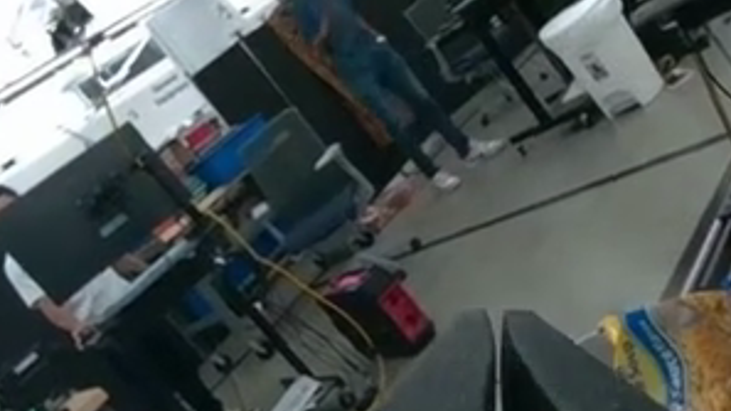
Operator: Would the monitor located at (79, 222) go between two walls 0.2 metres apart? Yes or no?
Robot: No
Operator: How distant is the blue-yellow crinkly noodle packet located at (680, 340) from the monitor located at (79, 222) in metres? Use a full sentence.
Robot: The distance of the monitor located at (79, 222) from the blue-yellow crinkly noodle packet located at (680, 340) is about 2.9 metres.
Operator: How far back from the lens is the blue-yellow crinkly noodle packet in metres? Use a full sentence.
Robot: In camera coordinates, the blue-yellow crinkly noodle packet has a depth of 0.5 metres.
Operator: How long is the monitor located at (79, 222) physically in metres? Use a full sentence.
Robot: The longest measurement of the monitor located at (79, 222) is around 0.6 metres.
